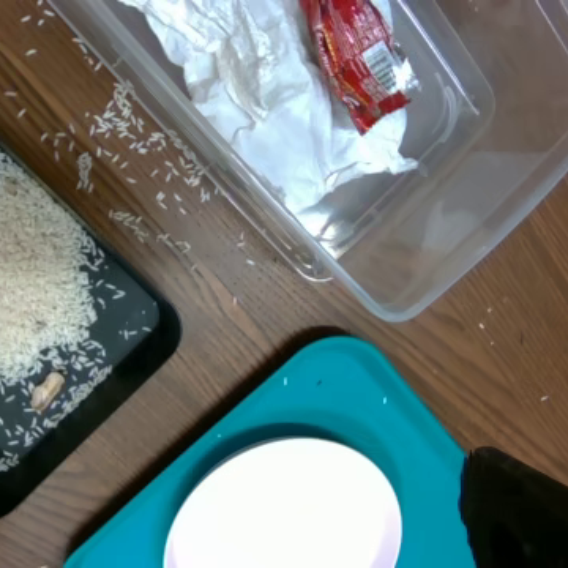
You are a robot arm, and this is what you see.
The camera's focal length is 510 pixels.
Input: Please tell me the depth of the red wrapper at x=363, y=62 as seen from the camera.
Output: 314 millimetres
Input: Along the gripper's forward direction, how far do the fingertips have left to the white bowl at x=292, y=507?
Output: 208 millimetres
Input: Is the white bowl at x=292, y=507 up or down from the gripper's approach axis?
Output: down
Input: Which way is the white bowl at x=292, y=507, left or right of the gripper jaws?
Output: right
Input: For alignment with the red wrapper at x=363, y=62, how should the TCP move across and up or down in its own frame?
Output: 87 millimetres right, 58 millimetres up
